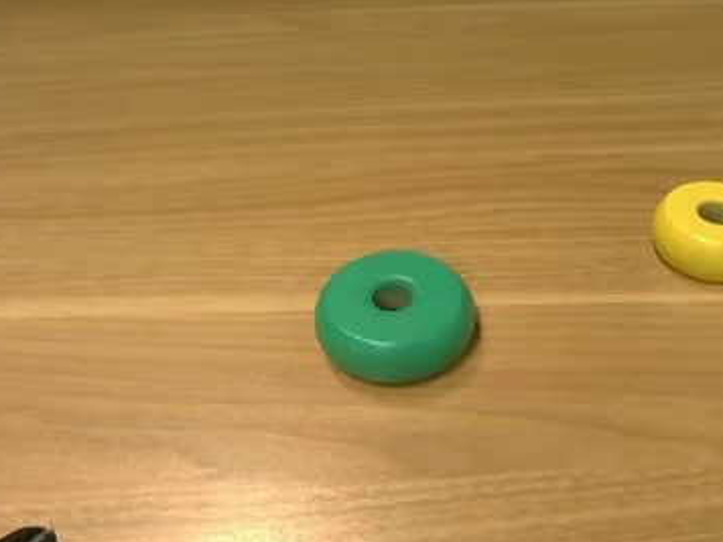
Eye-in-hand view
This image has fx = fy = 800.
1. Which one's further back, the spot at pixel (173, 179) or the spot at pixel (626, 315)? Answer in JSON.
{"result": "spot at pixel (173, 179)"}
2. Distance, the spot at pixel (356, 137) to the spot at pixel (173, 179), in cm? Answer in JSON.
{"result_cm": 9.2}
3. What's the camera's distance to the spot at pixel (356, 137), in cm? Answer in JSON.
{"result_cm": 40.9}
